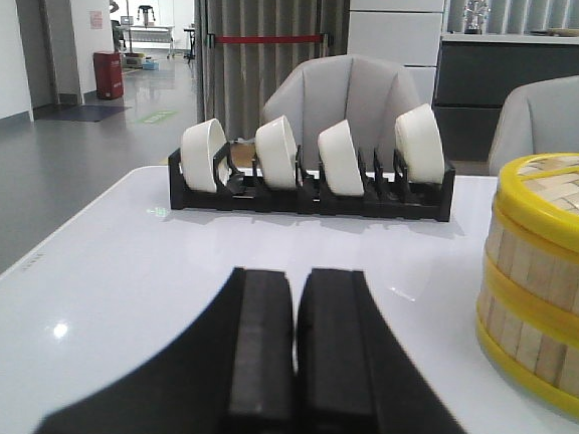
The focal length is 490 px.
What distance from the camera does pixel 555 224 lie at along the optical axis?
34.3 centimetres

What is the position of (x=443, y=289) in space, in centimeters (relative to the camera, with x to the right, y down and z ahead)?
(16.5, 7.8, 53.1)

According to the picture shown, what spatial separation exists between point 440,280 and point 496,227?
5.83 inches

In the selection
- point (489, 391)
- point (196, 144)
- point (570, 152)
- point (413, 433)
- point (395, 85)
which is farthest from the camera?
point (395, 85)

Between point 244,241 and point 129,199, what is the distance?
23.9 centimetres

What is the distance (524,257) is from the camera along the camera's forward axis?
374mm

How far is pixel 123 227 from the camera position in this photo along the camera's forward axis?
2.193ft

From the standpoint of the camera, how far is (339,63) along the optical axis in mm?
1581

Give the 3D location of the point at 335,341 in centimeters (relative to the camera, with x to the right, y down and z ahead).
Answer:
(0.8, 2.2, 8.9)

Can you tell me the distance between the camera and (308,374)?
0.083 m

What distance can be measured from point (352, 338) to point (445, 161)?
0.658m

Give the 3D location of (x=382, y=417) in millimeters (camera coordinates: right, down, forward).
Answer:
(13, 29, 73)

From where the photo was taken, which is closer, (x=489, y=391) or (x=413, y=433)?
(x=413, y=433)

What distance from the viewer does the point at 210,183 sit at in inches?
28.13

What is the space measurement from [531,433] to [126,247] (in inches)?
18.30

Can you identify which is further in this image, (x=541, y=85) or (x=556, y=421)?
(x=541, y=85)

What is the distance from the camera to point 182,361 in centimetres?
8.0

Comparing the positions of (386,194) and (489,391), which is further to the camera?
(386,194)

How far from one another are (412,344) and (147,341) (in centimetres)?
23.4

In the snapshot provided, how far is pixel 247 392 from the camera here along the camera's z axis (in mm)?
77

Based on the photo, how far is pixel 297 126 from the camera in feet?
5.158

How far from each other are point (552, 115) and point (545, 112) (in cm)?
1.7

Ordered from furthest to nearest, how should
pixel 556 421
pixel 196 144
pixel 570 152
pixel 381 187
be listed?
pixel 570 152 > pixel 381 187 > pixel 196 144 > pixel 556 421
